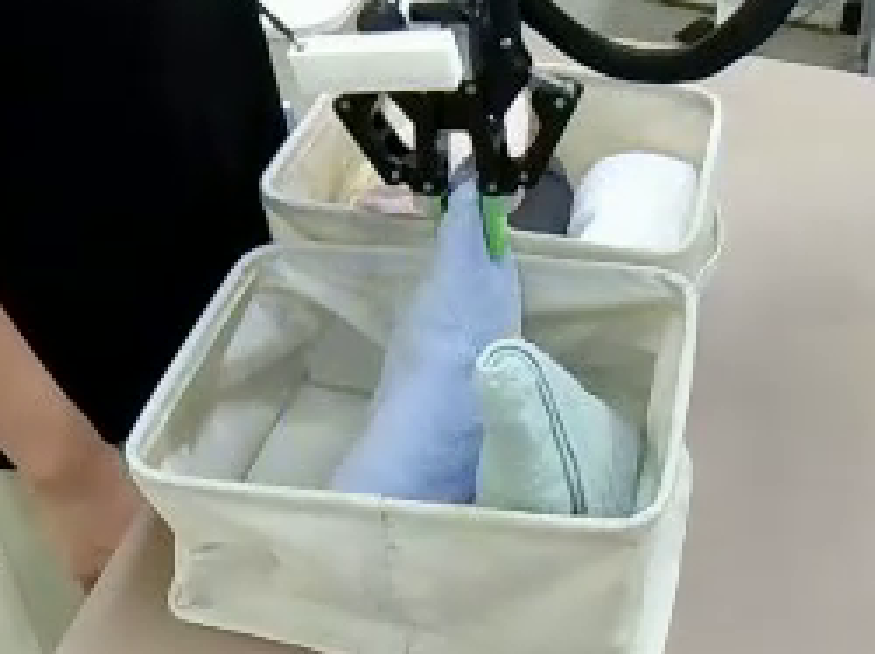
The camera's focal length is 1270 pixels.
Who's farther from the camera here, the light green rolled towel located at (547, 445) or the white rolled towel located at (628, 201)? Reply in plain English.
That would be the white rolled towel.
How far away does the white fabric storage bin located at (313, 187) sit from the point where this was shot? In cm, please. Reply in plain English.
86.5 centimeters.
